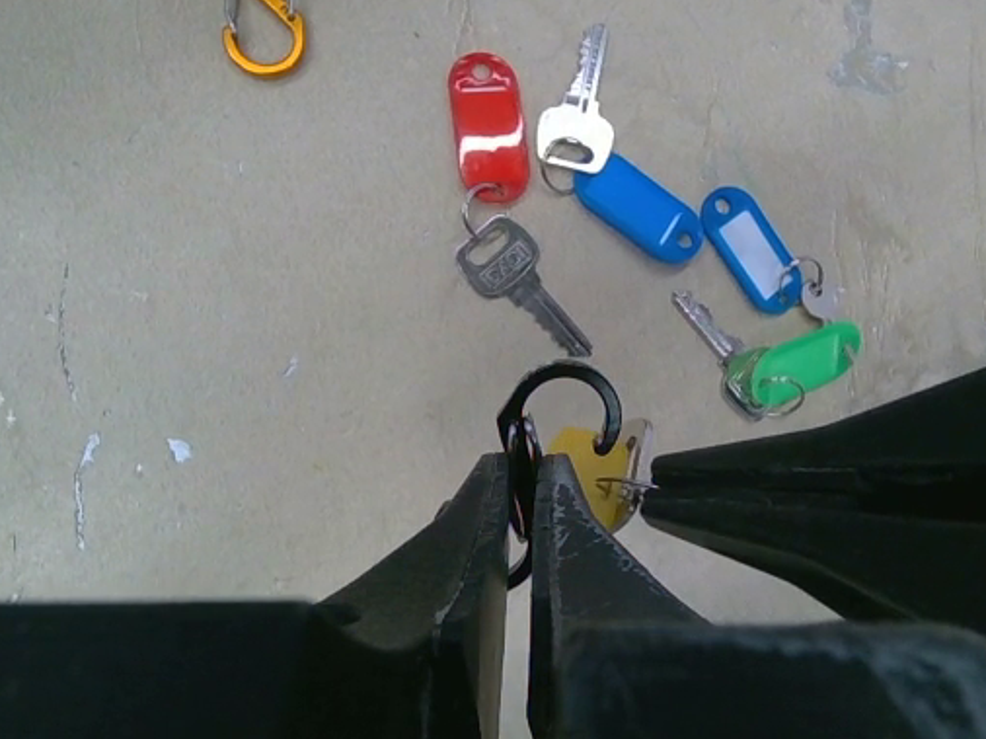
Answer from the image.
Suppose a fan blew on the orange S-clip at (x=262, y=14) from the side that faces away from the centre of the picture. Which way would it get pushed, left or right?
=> Right
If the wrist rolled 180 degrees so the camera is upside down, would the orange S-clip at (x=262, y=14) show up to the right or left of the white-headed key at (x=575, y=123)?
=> Right
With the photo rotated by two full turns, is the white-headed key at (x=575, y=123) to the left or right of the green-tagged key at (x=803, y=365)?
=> Left
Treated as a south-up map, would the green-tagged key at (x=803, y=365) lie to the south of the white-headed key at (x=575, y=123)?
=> No
